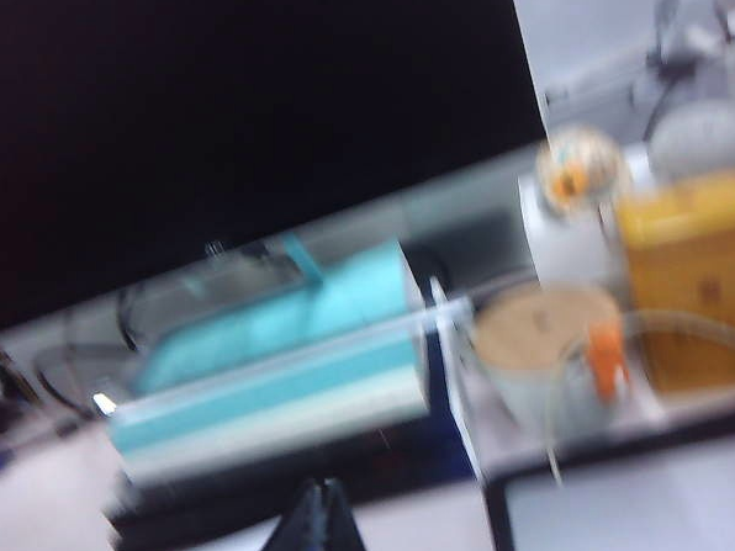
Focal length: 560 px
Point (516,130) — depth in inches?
16.5 inches
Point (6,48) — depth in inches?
15.4 inches
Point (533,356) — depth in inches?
14.7 inches
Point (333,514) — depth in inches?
3.4 inches
